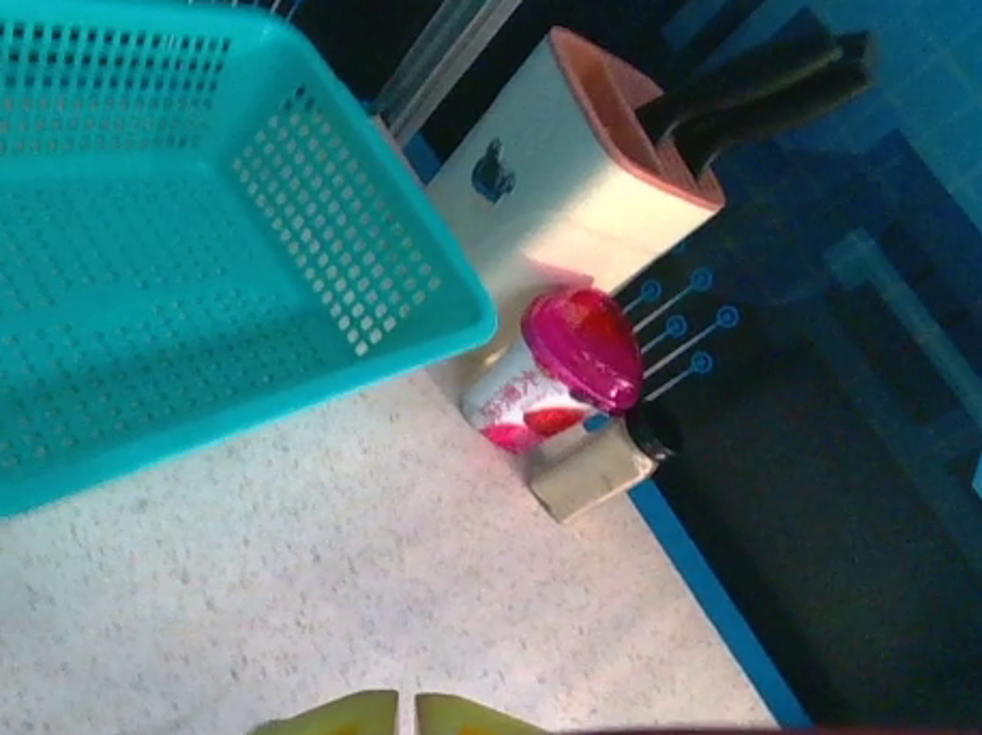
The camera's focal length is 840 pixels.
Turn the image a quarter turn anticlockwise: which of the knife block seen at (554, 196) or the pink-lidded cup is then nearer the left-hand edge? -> the knife block
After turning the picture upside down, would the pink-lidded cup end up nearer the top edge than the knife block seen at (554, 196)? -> yes
